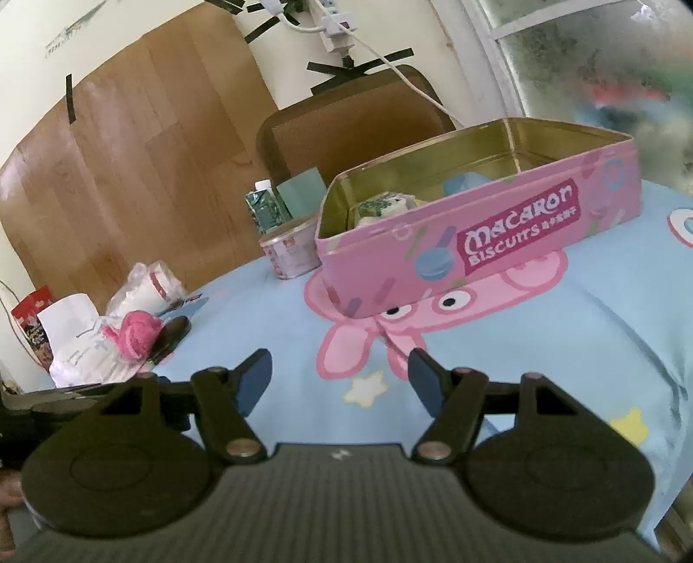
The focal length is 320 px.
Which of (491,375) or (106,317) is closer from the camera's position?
(491,375)

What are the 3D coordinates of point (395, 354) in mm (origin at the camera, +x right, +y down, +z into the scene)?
(34, 47, 188)

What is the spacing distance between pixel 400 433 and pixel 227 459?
10.8 centimetres

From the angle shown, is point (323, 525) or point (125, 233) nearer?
point (323, 525)

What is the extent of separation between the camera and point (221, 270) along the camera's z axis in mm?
611

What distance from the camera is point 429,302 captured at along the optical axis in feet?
0.73

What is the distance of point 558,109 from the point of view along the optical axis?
0.42 metres

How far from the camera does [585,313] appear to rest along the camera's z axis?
0.470 ft

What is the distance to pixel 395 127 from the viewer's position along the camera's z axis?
0.54 meters

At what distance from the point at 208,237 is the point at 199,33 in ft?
1.35

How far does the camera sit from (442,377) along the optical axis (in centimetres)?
8.9

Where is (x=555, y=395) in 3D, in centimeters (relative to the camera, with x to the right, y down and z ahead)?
(6.0, 3.3, 7.0)

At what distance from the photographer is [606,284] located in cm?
14.9

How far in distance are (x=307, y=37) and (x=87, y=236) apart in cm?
61.2

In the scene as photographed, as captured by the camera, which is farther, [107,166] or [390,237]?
[107,166]

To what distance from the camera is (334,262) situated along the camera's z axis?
0.22m

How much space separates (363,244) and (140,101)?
0.56m

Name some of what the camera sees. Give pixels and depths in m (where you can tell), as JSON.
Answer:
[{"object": "open pink macaron tin", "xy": [477, 247], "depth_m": 0.206}, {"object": "pink knitted soft toy", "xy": [137, 331], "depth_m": 0.320}, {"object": "red box", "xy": [33, 321]}]
